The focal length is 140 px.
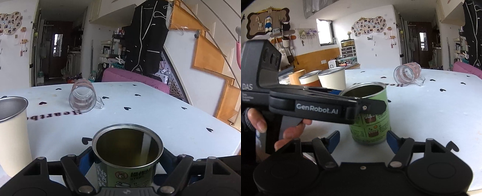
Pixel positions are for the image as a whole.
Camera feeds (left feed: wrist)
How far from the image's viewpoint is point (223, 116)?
63.3cm

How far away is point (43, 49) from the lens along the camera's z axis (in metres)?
3.364

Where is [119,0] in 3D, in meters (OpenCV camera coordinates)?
(-0.020, -1.135, 1.297)

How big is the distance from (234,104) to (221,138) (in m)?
0.756

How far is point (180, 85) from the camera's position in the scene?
82.4cm

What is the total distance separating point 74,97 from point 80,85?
0.109 feet

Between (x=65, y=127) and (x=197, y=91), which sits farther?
(x=197, y=91)

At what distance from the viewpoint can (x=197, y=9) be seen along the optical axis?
3.501ft

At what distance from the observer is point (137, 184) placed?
0.105 m

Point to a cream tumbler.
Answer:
[4, 133]

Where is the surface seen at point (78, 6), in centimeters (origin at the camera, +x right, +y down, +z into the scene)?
(-88.8, -194.9, 231.9)

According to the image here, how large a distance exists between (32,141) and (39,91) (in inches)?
13.27

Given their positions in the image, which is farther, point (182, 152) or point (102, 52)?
point (102, 52)

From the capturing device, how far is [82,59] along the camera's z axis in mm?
2478

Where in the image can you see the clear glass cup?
[83, 97]

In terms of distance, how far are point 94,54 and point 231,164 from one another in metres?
2.462

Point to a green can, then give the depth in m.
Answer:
(126, 156), 0.150 m

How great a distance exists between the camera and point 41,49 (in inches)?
130.20

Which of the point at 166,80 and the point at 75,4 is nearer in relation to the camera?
the point at 166,80

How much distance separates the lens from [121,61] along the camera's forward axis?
138.5 centimetres
